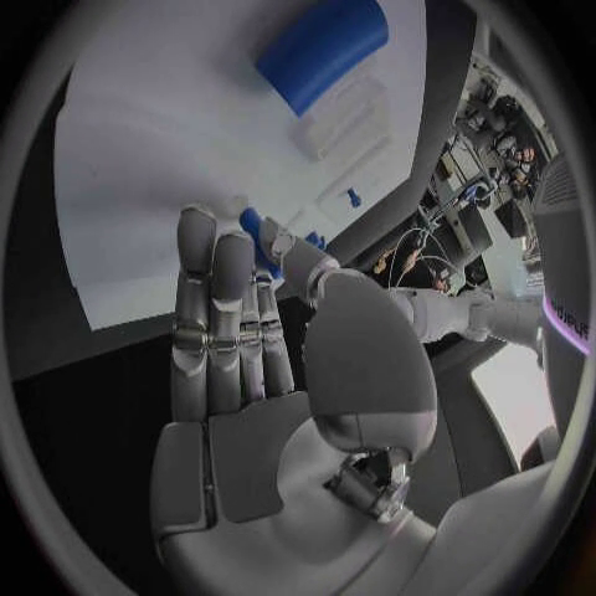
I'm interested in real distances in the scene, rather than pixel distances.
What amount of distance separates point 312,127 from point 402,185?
28.7 centimetres

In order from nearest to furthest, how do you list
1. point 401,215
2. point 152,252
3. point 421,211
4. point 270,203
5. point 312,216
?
point 152,252
point 270,203
point 312,216
point 401,215
point 421,211

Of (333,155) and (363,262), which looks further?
(363,262)

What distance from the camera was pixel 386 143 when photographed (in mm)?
141

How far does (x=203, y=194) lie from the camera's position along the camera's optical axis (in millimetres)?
101

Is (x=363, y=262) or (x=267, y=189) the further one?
(x=363, y=262)

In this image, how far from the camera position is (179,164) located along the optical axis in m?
0.073

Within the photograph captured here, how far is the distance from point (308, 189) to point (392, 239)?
54.83 inches

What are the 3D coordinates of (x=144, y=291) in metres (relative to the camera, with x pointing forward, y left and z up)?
(0.139, 0.163, 0.005)

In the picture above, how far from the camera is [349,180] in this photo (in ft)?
0.570

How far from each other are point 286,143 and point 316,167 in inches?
1.80

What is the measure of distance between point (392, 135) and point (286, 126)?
0.135 metres

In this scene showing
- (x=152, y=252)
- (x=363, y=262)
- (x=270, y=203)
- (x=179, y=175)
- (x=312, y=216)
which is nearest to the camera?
(x=179, y=175)

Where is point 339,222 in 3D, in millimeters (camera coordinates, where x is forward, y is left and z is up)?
(280, -83, 107)

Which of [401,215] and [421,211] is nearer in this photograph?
[401,215]

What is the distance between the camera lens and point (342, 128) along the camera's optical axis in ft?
0.359

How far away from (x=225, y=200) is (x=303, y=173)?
7.5cm

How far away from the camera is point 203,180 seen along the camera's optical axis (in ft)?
0.305

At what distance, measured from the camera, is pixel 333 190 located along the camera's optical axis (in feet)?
0.587

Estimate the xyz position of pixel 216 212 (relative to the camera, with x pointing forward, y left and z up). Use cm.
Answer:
(12.3, 6.4, 5.6)

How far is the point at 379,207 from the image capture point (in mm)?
323

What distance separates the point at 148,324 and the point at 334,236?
1.220 ft

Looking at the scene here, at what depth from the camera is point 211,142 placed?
7.6 centimetres
